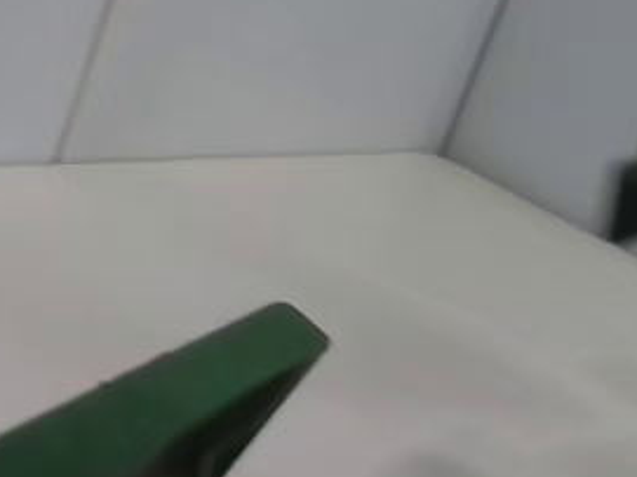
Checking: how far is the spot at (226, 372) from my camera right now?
29.7cm
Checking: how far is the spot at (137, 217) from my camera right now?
61.1cm
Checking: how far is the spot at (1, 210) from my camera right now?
55.8cm
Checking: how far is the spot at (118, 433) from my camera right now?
25.4cm
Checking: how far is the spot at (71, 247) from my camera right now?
55.0cm
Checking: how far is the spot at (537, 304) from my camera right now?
71.5cm
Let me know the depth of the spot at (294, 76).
76.1cm
